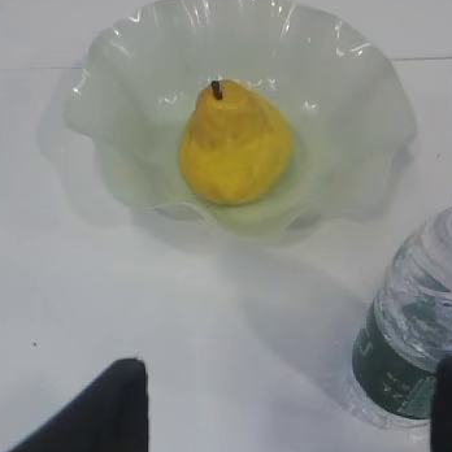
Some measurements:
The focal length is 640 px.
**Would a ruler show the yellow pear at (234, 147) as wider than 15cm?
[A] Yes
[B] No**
B

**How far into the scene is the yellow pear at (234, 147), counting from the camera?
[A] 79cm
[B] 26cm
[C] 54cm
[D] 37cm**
D

